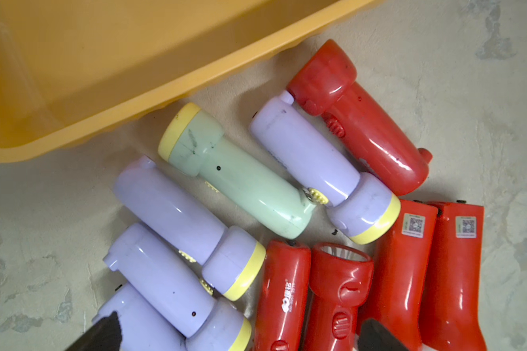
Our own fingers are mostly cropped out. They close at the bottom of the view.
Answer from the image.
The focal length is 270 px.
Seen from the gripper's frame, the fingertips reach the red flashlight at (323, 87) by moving 2.2 in to the right, 2.4 in up and 5.2 in forward.
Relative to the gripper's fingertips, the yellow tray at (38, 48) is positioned 6.4 in to the left, 3.3 in up and 6.8 in forward.
